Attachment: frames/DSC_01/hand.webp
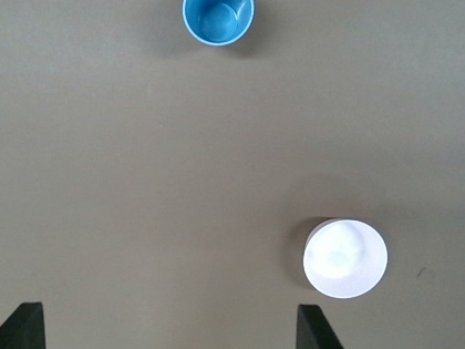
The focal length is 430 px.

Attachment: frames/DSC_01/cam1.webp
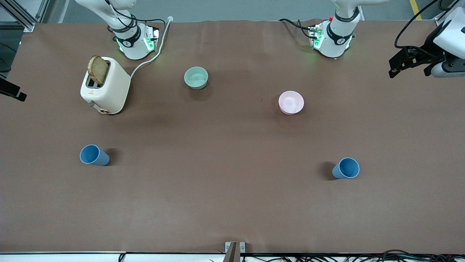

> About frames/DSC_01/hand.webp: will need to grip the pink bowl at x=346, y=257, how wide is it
124 mm
